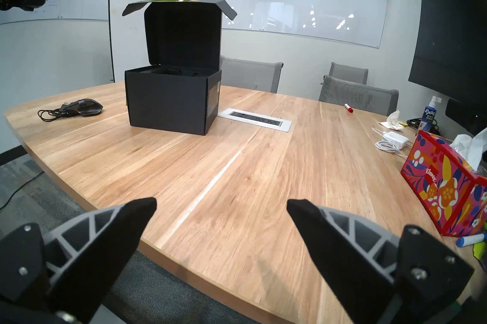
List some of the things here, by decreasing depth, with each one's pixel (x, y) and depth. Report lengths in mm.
gray mesh chair: [349, 73], 2287 mm
gray mesh chair: [259, 76], 1257 mm
gray mesh chair: [378, 100], 1054 mm
crumpled white tissue: [392, 122], 815 mm
black computer mouse: [86, 107], 622 mm
white power adapter: [400, 141], 591 mm

